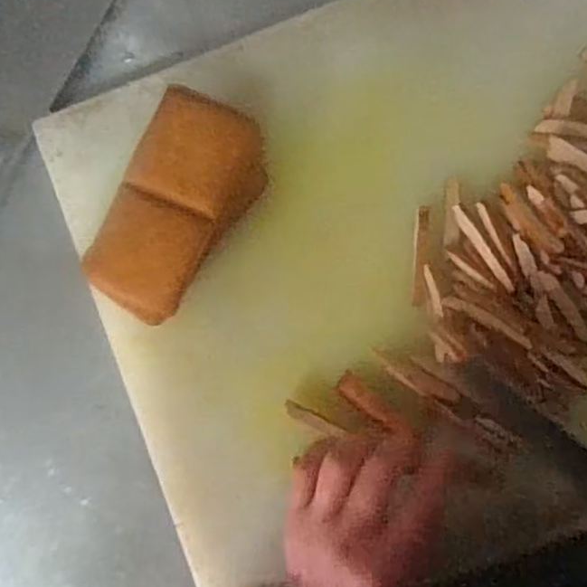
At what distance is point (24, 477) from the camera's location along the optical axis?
46.6 cm

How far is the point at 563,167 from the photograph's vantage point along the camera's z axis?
0.38 m

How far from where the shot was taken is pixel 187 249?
36.8 cm

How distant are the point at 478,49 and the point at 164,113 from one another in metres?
0.20

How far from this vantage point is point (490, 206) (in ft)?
1.31

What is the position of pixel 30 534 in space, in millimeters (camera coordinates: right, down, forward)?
(-179, 163, 467)

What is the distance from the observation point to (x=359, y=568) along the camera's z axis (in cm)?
32.8

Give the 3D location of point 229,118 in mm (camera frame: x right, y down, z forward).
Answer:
(-37, -103, 371)

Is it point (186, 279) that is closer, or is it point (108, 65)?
point (186, 279)

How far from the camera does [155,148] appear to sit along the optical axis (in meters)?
0.37

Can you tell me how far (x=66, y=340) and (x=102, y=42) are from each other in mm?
212

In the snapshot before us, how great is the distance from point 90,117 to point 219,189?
0.13 m

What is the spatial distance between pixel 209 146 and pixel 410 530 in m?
0.23

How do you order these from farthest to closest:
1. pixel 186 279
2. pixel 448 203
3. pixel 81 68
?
pixel 81 68 > pixel 448 203 > pixel 186 279

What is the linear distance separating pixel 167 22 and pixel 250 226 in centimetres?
16.9

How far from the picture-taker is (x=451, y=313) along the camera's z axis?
1.311 ft

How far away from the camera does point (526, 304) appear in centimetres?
39.2

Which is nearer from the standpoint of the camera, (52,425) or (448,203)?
(448,203)

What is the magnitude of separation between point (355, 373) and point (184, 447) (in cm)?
12.2

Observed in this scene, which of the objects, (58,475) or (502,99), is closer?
(502,99)

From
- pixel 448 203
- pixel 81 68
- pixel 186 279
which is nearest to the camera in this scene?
pixel 186 279

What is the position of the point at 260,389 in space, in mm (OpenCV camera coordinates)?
(-21, 60, 427)

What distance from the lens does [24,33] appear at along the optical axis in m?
0.45
